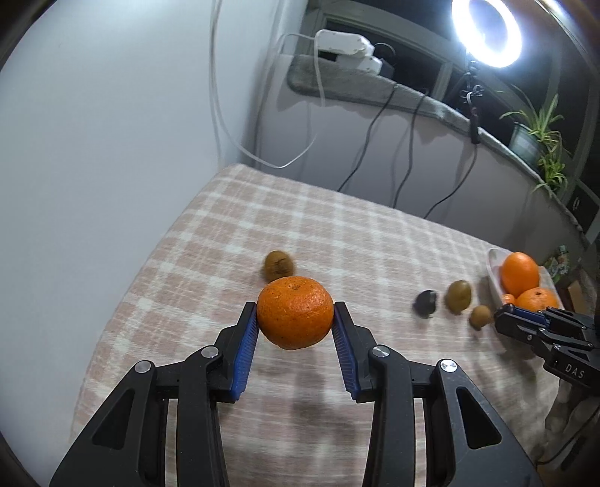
> Not the length, the width: how wide is the mandarin? A rough figure will do.
Somewhere near 4 centimeters.
> which is nearer, the small brown cracked fruit or the mandarin
The mandarin.
> What's the distance between the small brown cracked fruit at [278, 264] and the mandarin at [295, 312]? A rough figure will do.
My estimate is 8 centimeters.
